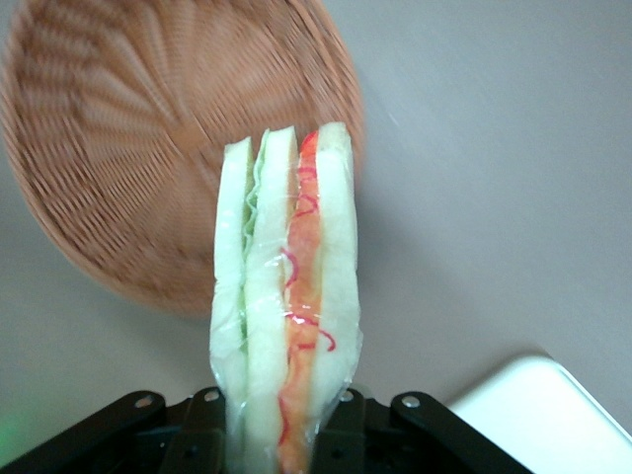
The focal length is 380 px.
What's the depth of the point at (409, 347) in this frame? Roughly 37.4cm.
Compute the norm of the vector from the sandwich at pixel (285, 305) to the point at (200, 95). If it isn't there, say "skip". Roughly 27.0cm.
